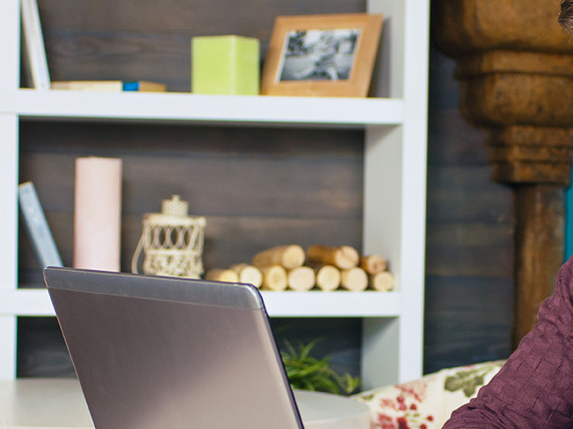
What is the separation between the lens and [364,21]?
9.58 feet

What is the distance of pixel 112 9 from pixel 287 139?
1.82ft

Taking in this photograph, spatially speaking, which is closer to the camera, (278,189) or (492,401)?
(492,401)

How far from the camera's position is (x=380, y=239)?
301 centimetres

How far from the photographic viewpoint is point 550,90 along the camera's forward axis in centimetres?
294

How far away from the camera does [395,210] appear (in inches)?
114

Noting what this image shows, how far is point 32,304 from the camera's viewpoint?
108 inches

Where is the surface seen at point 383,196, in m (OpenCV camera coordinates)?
(0.25, -0.04, 3.00)

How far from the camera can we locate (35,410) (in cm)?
195

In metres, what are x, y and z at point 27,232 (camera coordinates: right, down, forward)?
(-0.62, 0.04, 2.91)

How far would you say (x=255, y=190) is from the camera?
3.14 metres

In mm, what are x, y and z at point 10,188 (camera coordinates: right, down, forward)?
(-623, -59, 2757)

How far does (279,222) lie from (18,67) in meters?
0.78

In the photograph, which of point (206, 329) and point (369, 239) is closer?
point (206, 329)

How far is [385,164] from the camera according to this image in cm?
299

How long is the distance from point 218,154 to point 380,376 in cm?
72

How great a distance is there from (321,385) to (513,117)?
0.83m

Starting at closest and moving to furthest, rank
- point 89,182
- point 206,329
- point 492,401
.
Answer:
1. point 206,329
2. point 492,401
3. point 89,182

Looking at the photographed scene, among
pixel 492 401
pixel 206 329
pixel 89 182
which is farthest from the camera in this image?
pixel 89 182

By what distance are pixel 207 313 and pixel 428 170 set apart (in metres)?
2.43

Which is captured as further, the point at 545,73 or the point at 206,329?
the point at 545,73

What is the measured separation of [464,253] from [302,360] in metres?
0.55

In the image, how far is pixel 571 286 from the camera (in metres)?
1.40
